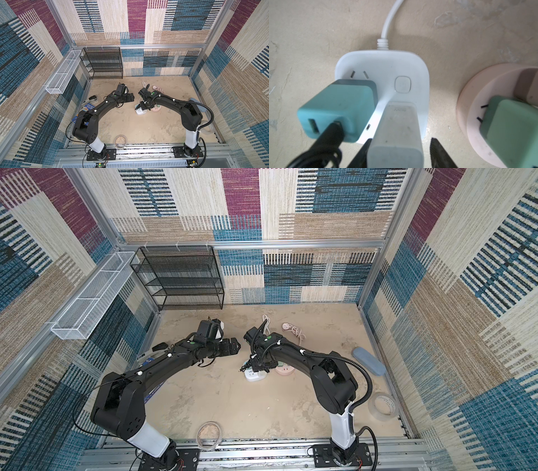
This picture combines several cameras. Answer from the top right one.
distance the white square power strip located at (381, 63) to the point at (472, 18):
0.10 m.
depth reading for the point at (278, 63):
0.16 m.
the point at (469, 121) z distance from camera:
0.12 m.
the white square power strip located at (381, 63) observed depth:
0.11 m.
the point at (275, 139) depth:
0.19 m.
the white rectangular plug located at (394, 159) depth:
0.06 m.
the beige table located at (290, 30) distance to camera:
0.14 m.
